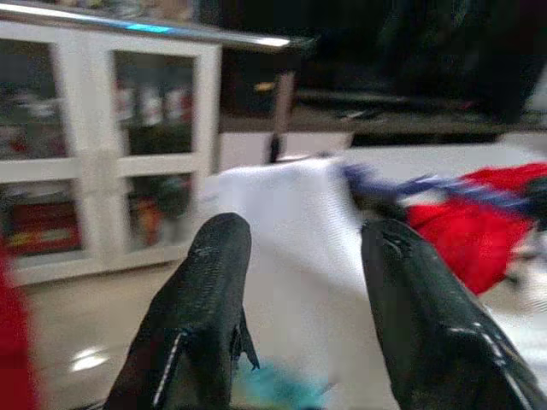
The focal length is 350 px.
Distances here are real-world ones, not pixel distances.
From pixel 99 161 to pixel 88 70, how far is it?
23.9 centimetres

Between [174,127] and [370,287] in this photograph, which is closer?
[370,287]

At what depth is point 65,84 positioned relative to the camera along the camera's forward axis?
2.823 feet

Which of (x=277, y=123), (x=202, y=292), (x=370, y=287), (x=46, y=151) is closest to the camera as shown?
(x=202, y=292)

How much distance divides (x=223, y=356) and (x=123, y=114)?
41.08 inches

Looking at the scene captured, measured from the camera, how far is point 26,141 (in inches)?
37.03

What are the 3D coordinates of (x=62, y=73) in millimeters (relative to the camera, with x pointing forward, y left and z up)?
(852, 528, 327)

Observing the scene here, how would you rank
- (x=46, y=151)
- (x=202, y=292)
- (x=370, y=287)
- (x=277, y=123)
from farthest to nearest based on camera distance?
(x=46, y=151), (x=277, y=123), (x=370, y=287), (x=202, y=292)

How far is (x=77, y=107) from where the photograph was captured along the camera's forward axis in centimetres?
89.0

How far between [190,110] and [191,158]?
0.142m

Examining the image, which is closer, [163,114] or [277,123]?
[277,123]

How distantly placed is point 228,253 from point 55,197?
113.4 centimetres

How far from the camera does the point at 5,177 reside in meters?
0.890

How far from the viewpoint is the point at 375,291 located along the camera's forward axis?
0.274ft

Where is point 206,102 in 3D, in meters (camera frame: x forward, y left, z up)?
(1.005, 0.205, 0.299)

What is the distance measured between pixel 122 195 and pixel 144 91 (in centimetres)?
31.0

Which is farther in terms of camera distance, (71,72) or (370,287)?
(71,72)

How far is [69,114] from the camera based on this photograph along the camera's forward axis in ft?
2.925

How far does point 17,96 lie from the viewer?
89.6 centimetres

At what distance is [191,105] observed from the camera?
1014 mm

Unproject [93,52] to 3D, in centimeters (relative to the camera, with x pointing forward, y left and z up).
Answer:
(85.7, 45.6, 38.2)

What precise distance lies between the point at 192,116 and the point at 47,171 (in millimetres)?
414

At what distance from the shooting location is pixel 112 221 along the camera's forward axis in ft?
3.478
